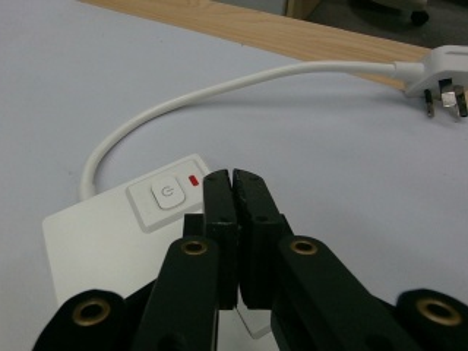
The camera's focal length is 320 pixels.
Question: width of the power button?
Answer: about 1.2 cm

Question: How far away does the plug sit from the point where this was shot?
Answer: about 18.3 cm

